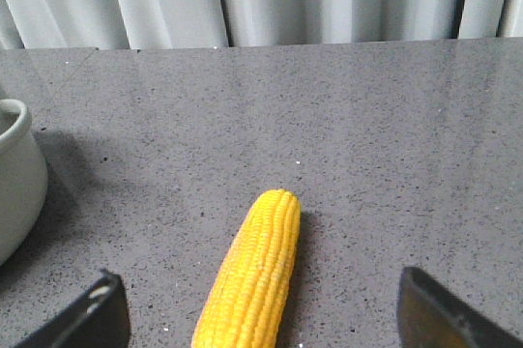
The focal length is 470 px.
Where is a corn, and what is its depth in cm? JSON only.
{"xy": [234, 338], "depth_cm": 27.9}
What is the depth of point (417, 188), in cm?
41.7
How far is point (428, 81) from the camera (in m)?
0.54
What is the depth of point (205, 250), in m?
0.39
